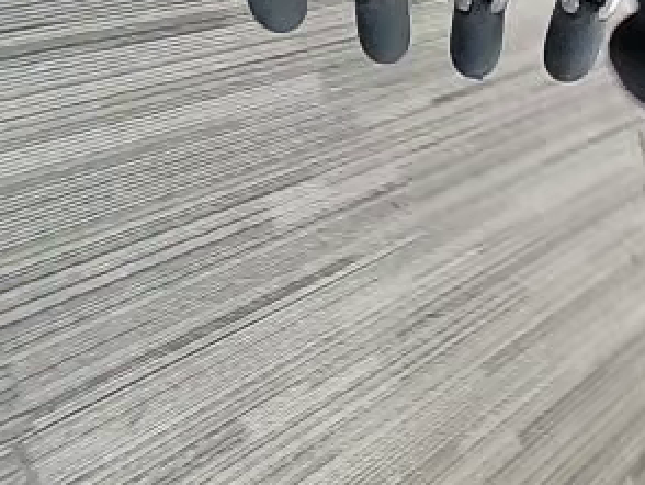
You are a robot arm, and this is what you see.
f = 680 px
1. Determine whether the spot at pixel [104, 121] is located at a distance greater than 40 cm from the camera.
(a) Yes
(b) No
(a)
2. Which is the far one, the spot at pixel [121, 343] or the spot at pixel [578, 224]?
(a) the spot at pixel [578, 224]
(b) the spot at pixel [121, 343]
(a)
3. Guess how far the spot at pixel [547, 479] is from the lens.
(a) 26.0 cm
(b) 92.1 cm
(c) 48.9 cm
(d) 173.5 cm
(b)
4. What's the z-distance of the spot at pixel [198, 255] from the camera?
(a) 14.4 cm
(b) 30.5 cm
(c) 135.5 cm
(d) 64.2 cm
(d)
